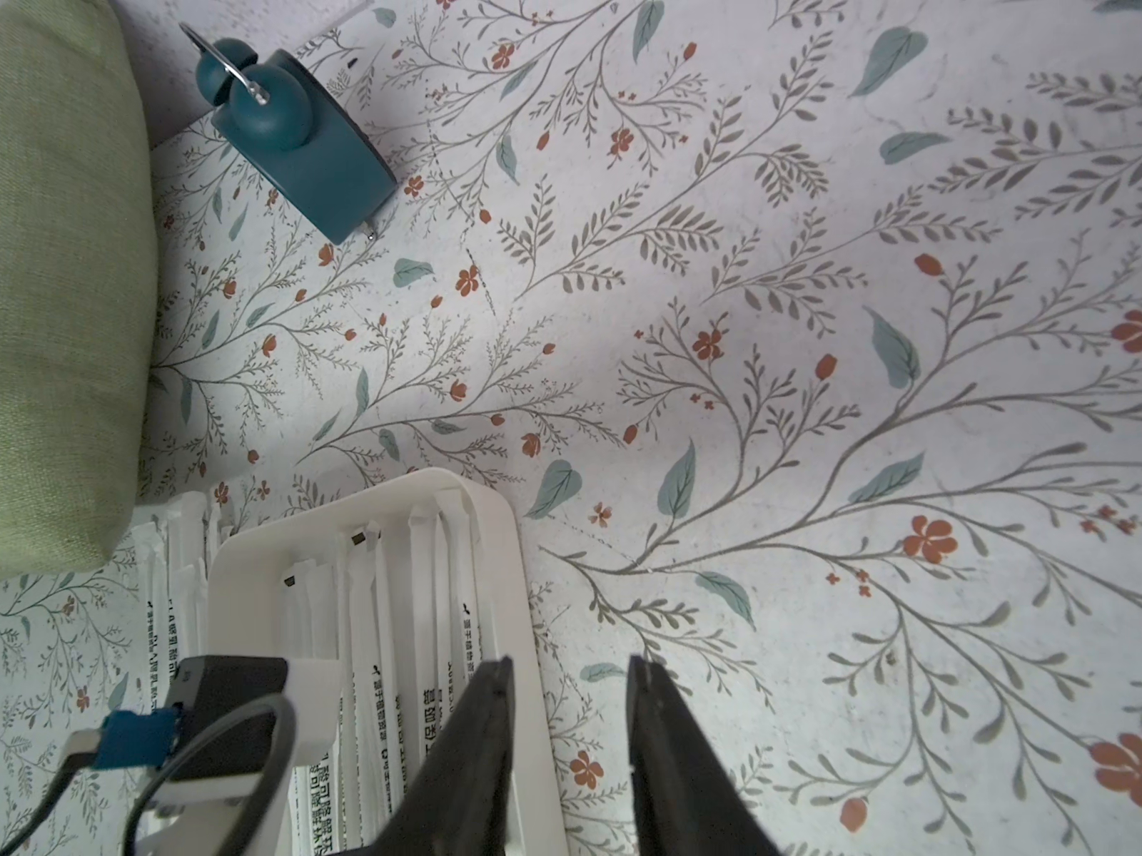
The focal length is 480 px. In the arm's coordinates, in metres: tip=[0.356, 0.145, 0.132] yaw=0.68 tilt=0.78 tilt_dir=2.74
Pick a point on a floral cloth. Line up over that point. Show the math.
Floral cloth: at (851, 372)
Where the gripper would land: (693, 606)
Offset right in the image ≈ 0.067 m
Offset up in the image ≈ 0.087 m
Image right, in the arm's axes = (cos(yaw), sin(yaw)) = (cos(0.68), sin(0.68)) = (0.778, 0.629)
Image up, in the arm's axes = (-sin(yaw), cos(yaw)) = (-0.629, 0.778)
Move = offset right × image right + offset up × image up = 0.067 × (0.778, 0.629) + 0.087 × (-0.629, 0.778) = (-0.003, 0.110) m
Goal = tip + move = (0.356, 0.145) + (-0.003, 0.110) = (0.353, 0.255) m
Distance to move = √((-0.003)² + 0.110²) = 0.110 m
Lined up before moving (within 0.02 m)? 0.110 ≥ 0.02, so no
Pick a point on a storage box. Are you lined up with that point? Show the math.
Storage box: at (362, 513)
Where the gripper would land: (693, 606)
Offset right in the image ≈ -0.172 m
Offset up in the image ≈ 0.037 m
Image right, in the arm's axes = (cos(yaw), sin(yaw)) = (cos(0.68), sin(0.68)) = (0.778, 0.629)
Image up, in the arm's axes = (-sin(yaw), cos(yaw)) = (-0.629, 0.778)
Move = offset right × image right + offset up × image up = -0.172 × (0.778, 0.629) + 0.037 × (-0.629, 0.778) = (-0.157, -0.079) m
Goal = tip + move = (0.356, 0.145) + (-0.157, -0.079) = (0.199, 0.066) m
Distance to move = √((-0.157)² + (-0.079)²) = 0.176 m
Lined up (within 0.02 m)? 0.176 ≥ 0.02, so no
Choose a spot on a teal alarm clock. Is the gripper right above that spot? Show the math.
Teal alarm clock: at (305, 149)
Where the gripper would land: (693, 606)
Offset right in the image ≈ -0.181 m
Offset up in the image ≈ 0.216 m
Image right, in the arm's axes = (cos(yaw), sin(yaw)) = (cos(0.68), sin(0.68)) = (0.778, 0.629)
Image up, in the arm's axes = (-sin(yaw), cos(yaw)) = (-0.629, 0.778)
Move = offset right × image right + offset up × image up = -0.181 × (0.778, 0.629) + 0.216 × (-0.629, 0.778) = (-0.277, 0.054) m
Goal = tip + move = (0.356, 0.145) + (-0.277, 0.054) = (0.079, 0.199) m
Distance to move = √((-0.277)² + 0.054²) = 0.282 m
Lined up (within 0.02 m)? 0.282 ≥ 0.02, so no
